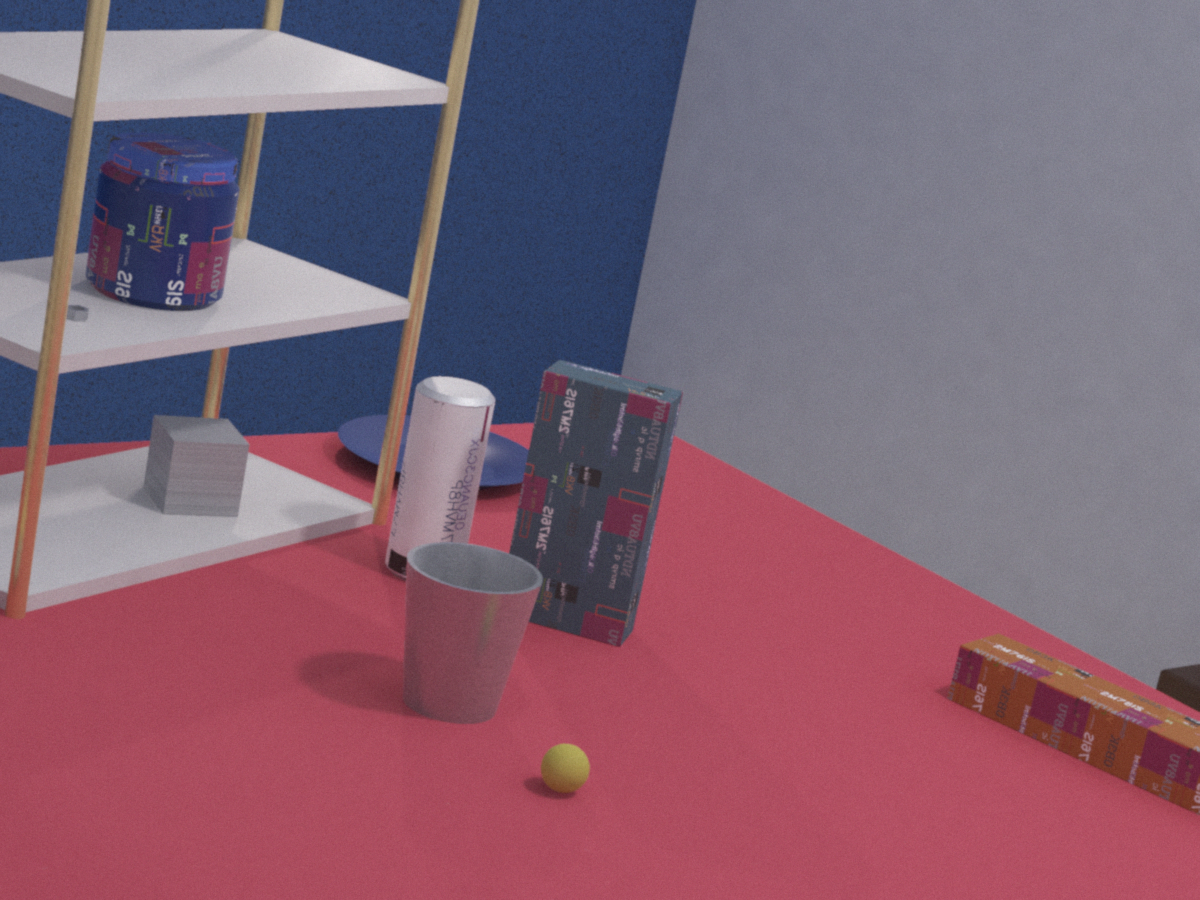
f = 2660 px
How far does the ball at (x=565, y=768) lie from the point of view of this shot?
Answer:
Around 150 cm
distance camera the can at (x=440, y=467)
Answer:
Around 176 cm
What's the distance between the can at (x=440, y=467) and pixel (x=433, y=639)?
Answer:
Around 23 cm
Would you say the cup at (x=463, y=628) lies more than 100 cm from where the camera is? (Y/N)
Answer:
Y
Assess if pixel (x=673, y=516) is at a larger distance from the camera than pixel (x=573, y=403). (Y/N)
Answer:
Y
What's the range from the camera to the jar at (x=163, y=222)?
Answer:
Around 168 cm
